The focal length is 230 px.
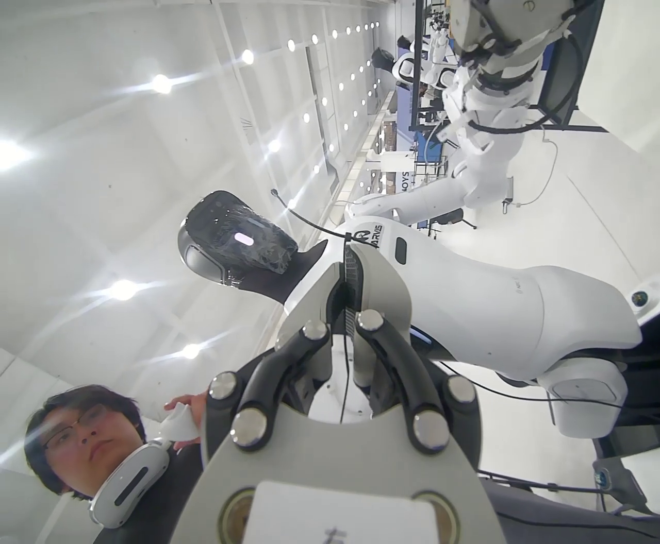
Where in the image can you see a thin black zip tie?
(309, 222)

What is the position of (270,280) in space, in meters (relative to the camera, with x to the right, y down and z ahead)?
(-0.177, 0.059, 0.519)

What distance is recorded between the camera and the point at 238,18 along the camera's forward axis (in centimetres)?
304.5

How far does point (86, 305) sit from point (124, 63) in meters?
2.21

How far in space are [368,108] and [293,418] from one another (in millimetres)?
7299

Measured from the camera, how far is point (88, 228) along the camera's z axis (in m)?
2.01

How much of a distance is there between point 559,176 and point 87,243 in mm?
3749

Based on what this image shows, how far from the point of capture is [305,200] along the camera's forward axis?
4828 mm

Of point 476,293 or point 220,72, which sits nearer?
point 476,293

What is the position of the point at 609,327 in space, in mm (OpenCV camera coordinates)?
(435, 123, 385)

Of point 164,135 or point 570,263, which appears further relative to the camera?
point 164,135

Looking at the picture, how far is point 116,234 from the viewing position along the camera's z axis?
2182 mm

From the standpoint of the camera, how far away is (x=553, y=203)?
1545 millimetres

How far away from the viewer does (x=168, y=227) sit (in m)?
2.56

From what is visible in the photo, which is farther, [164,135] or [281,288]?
[164,135]

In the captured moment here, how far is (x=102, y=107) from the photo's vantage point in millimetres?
1978

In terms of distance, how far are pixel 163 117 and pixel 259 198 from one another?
1473mm

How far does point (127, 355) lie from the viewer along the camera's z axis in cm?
238.4
